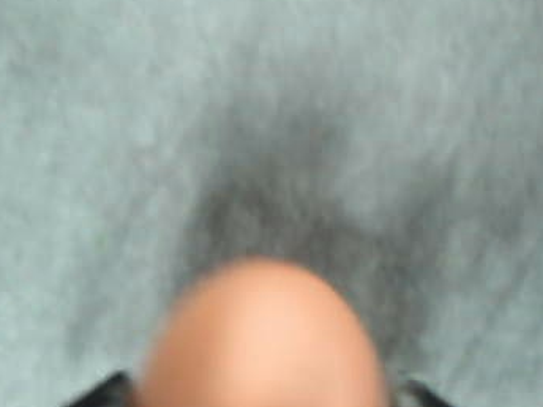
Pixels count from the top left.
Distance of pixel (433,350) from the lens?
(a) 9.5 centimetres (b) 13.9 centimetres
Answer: b
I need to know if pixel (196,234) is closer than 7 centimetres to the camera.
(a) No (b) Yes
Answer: a
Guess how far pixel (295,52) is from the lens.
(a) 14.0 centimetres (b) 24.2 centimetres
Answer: a
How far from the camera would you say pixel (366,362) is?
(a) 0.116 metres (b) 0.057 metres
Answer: a
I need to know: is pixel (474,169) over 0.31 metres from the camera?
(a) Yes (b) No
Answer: b
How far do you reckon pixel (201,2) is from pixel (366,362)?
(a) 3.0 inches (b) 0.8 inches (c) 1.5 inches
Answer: a
